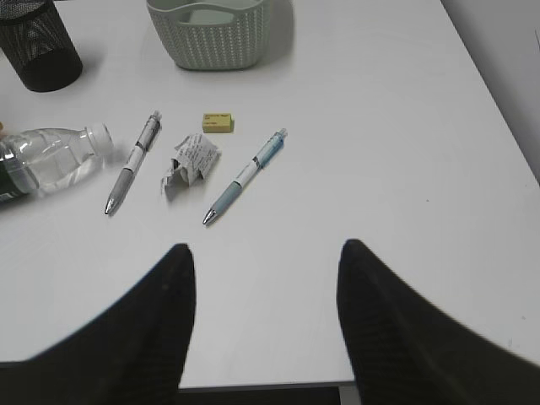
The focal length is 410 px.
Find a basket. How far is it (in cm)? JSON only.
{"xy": [220, 34], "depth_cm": 48.3}
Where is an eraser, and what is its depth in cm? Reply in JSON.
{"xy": [214, 122], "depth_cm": 46.8}
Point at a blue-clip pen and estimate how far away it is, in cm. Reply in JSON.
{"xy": [274, 143], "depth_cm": 44.6}
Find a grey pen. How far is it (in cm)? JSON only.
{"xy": [153, 126], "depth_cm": 47.2}
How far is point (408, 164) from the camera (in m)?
0.428
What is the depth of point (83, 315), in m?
0.347
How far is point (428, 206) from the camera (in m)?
0.396
